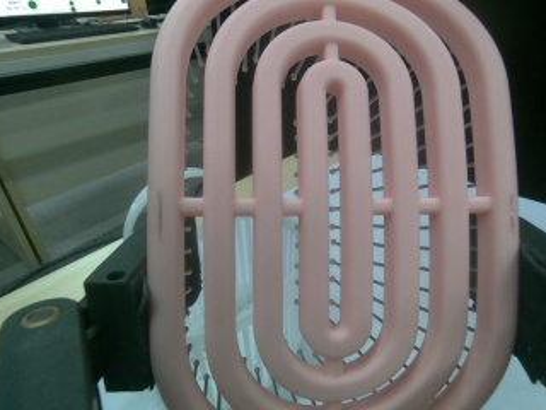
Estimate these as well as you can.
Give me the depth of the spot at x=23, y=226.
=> 1304 mm
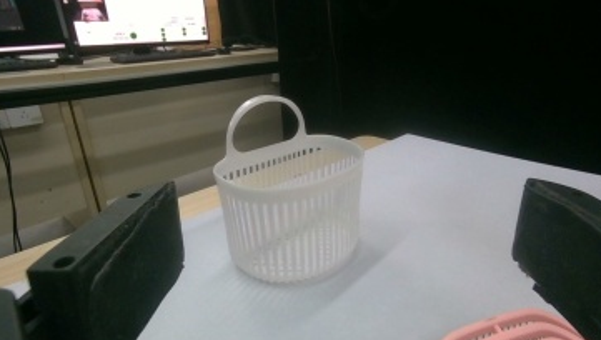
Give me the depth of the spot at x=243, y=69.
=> 1270 mm
